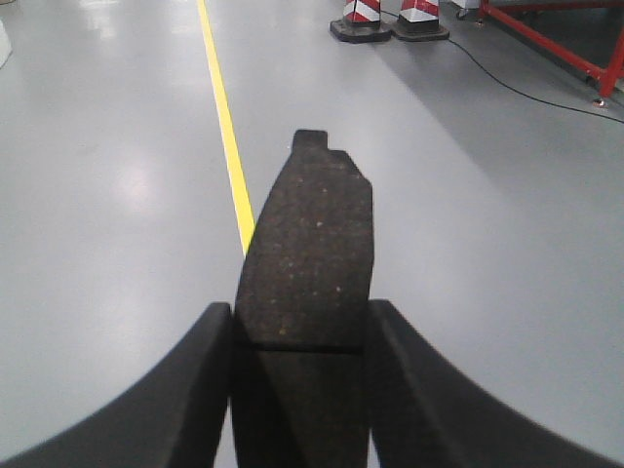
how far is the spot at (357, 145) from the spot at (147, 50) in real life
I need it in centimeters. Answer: Roughly 160.3 cm.
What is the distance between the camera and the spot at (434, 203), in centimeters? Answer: 180.5 cm or so.
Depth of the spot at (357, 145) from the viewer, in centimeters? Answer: The depth is 211.3 cm.
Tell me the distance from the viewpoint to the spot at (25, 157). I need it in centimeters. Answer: About 199.3 cm.
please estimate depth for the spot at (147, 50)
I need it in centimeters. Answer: It's about 294.6 cm away.
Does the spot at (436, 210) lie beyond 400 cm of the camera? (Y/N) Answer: N
